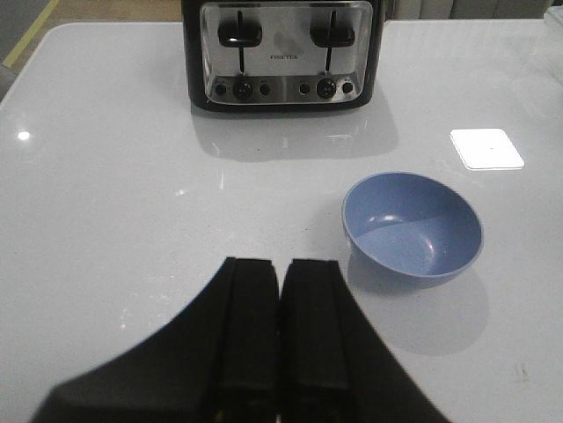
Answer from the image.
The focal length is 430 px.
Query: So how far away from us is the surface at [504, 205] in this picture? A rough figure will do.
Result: approximately 51 cm
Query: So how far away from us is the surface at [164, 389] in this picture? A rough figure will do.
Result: approximately 6 cm
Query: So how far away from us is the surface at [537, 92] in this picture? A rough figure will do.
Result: approximately 69 cm
